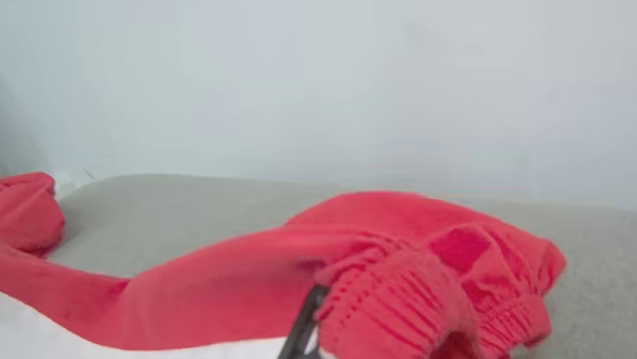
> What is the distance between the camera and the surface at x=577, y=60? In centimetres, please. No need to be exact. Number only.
51
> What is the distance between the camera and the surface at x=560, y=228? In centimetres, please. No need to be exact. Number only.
31
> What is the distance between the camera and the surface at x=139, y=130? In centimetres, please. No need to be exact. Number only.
90
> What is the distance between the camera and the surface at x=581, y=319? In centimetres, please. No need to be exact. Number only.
22
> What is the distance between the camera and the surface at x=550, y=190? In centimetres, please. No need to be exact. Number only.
59
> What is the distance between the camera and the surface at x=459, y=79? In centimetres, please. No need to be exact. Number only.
60
